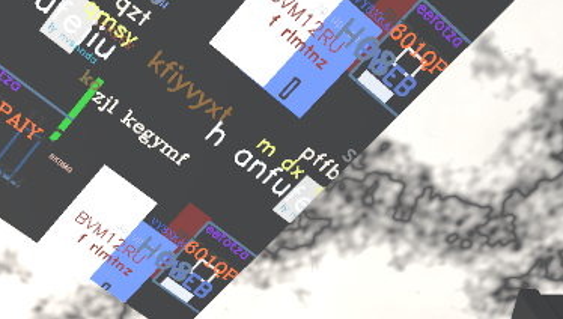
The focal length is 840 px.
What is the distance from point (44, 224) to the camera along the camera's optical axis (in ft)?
0.923

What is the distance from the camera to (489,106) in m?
0.390

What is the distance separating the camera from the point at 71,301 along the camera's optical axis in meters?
0.402

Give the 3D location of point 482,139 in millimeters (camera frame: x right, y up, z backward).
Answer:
(88, 8, -396)

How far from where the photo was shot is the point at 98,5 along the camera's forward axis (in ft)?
0.838

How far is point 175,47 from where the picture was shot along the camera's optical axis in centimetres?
26.4

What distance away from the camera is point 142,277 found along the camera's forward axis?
29.5 cm

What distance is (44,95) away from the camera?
0.264 meters

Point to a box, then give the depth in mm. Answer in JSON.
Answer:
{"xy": [140, 38], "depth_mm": 261}

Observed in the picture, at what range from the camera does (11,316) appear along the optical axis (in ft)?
1.315
